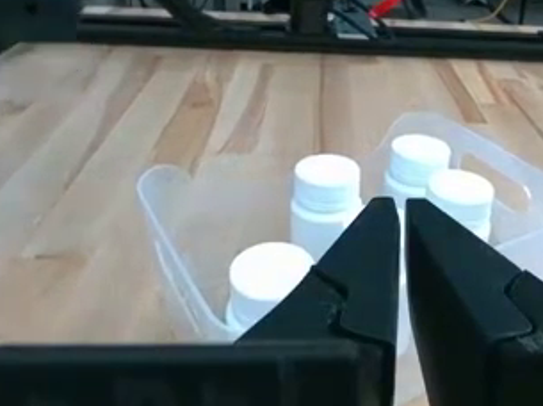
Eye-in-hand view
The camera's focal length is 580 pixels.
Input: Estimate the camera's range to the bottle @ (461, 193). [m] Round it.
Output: ~0.30 meters
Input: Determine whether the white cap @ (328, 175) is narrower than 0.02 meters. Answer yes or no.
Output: No
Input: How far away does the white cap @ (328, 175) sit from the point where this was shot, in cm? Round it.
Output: ~31 centimeters
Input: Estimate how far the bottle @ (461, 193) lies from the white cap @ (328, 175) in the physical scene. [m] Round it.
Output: ~0.07 meters
